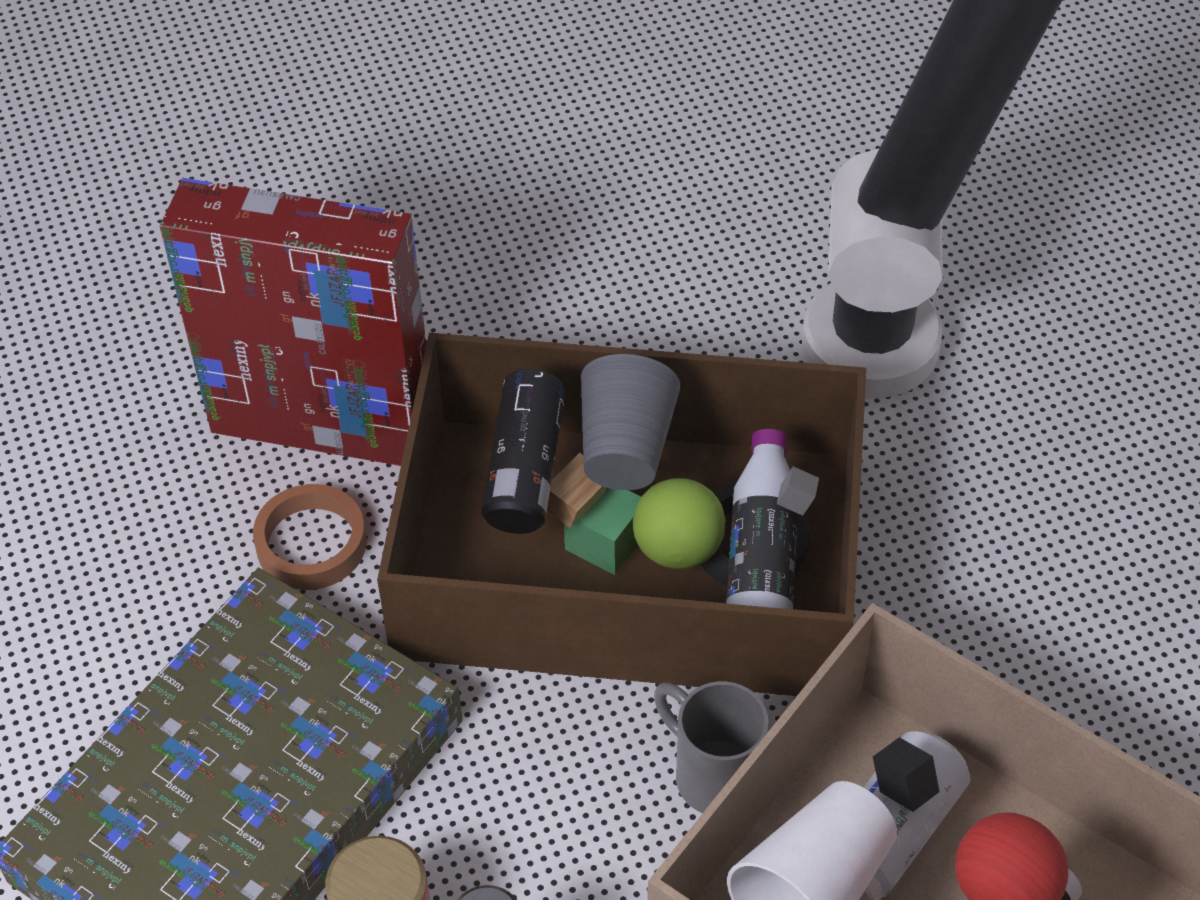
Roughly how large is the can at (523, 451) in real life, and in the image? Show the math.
Actual span: about 14.1 cm
Edge pixels: (510, 532), (537, 369)
Span in the image = sqrt((537 - 510)^2 + (532 - 369)^2) = 165 px
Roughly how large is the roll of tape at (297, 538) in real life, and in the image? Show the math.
Actual span: about 9.4 cm
Edge pixels: (255, 547), (363, 526)
Span in the image = sqrt((363 - 255)^2 + (547 - 526)^2) = 110 px
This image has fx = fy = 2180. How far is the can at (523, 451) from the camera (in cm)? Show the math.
Depth = focal length * actual span / span in the image = 2180 * 14.1 / 165 = 186.3 cm
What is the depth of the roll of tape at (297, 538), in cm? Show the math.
Depth = focal length * actual span / span in the image = 2180 * 9.4 / 110 = 186.3 cm
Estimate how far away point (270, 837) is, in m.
1.675
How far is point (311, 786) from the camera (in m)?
1.701
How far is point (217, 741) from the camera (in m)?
1.726
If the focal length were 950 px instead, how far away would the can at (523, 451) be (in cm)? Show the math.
Depth = focal length * actual span / span in the image = 950 * 14.1 / 165 = 81.2 cm
